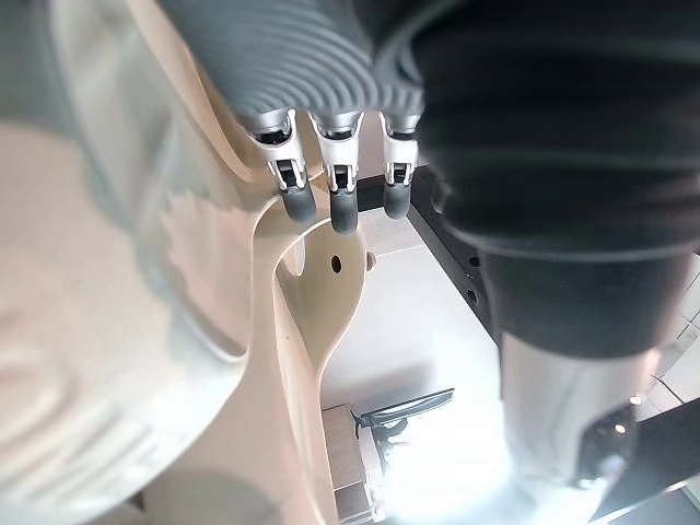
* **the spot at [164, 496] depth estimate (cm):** 8.8
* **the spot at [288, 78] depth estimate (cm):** 6.7
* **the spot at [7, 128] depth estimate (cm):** 6.7
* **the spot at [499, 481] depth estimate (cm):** 13.6
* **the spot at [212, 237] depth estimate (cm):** 10.0
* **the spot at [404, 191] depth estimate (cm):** 16.8
